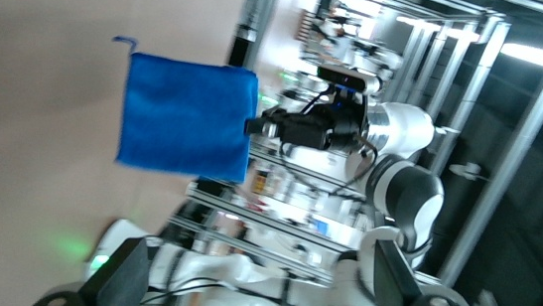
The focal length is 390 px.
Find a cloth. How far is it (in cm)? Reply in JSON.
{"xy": [186, 109], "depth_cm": 55.4}
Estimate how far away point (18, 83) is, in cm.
53.7
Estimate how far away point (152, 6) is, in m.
0.830
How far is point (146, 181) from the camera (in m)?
1.132
